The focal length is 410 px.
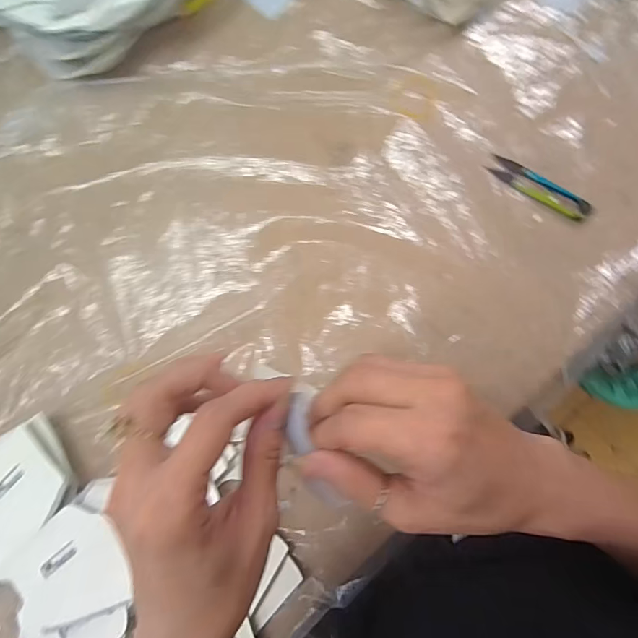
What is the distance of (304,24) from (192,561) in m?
0.436

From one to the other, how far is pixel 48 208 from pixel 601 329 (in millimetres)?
530

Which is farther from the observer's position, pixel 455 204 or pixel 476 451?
pixel 455 204

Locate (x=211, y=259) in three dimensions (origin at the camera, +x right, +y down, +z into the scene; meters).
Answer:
(-0.101, -0.059, 0.391)

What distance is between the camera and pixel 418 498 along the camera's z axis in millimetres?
193

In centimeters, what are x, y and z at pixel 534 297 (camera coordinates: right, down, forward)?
(18.7, -2.0, 34.0)

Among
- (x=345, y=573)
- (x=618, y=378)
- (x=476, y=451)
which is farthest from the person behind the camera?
(x=618, y=378)

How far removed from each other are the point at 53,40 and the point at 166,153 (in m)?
0.161

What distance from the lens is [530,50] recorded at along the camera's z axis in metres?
0.346

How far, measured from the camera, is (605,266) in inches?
12.98

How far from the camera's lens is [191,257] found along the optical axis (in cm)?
39.5

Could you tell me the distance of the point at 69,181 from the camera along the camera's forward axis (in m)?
0.404

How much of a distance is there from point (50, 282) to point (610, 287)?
51.1 centimetres

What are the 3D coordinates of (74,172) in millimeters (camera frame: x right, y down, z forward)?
(-235, -144, 399)

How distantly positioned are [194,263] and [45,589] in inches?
12.01

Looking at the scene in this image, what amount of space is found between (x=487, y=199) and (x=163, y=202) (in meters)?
0.307

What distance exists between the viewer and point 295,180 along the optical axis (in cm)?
38.4

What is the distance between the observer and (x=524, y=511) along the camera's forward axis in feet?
0.642

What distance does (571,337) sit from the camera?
33.3 cm

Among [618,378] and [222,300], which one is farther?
[618,378]

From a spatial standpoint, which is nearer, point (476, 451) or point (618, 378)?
point (476, 451)

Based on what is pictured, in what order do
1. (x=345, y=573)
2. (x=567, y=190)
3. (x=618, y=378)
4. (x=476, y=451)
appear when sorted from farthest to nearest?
(x=618, y=378), (x=345, y=573), (x=567, y=190), (x=476, y=451)

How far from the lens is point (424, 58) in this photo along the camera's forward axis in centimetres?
36.2
